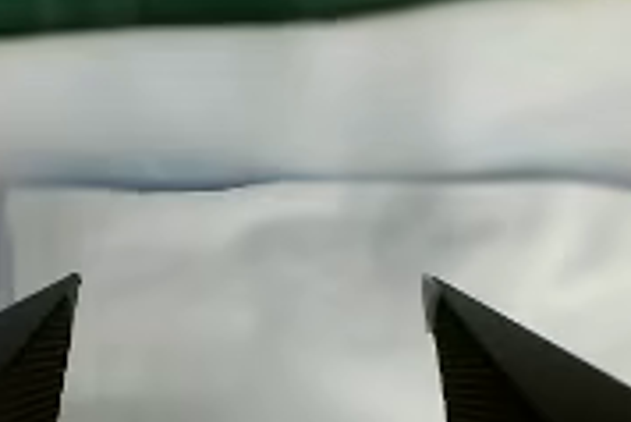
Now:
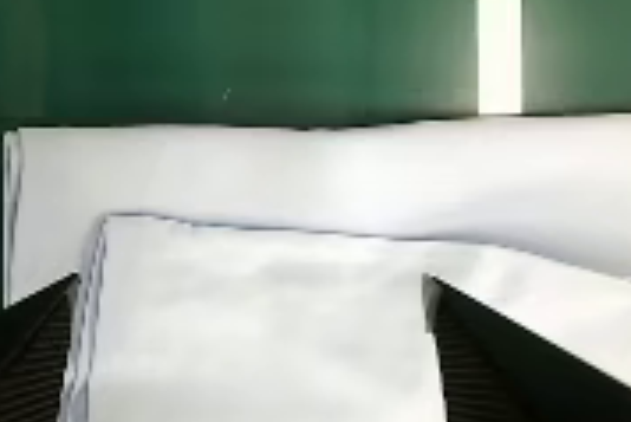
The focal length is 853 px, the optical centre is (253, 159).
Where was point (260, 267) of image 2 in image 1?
[237, 239]
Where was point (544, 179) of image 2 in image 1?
out of view
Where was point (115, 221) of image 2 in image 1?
[26, 193]
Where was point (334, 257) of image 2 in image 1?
[341, 217]
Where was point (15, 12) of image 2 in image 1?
out of view
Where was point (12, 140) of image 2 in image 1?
out of view
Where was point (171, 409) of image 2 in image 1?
out of view
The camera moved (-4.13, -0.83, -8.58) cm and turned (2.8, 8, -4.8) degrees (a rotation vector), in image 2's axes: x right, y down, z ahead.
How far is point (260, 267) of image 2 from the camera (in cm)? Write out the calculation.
Match in image 1: (237, 239)
Lens distortion: small
Corrected for the turn = (237, 239) rotated by (-2.8, -8, 4.8) degrees = (108, 276)
Shift in x = 108 - 260 = -152 px
Pixels from centre = 108 - 253 = -145 px
Depth = (focal length * move right - pixels from centre * move ahead) / shift = (853 * (-4.13) - (-145) * (-8.58)) / (-152) = (-3522.89 - 1244.1) / (-152) = -4766.99 / (-152) = 31.4 cm
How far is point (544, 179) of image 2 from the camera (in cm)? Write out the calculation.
Match in image 1: out of view, so can't triangulate
Depth by eye ~ 34.2 cm
